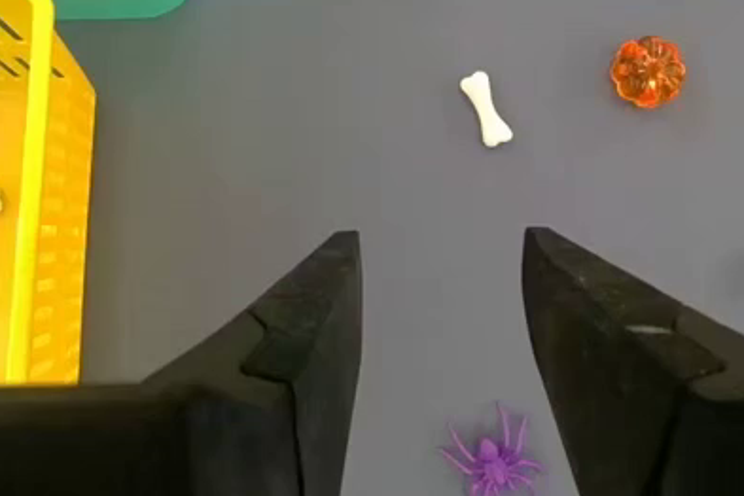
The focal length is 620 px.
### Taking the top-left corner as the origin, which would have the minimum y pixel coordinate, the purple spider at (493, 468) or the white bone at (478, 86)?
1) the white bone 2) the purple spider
1

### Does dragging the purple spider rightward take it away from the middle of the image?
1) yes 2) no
1

